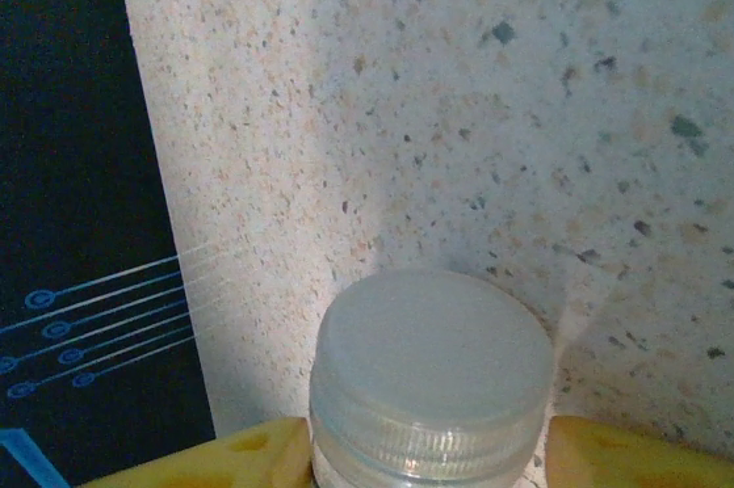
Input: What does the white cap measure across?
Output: 1.5 in
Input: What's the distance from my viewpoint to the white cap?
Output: 3.1 in
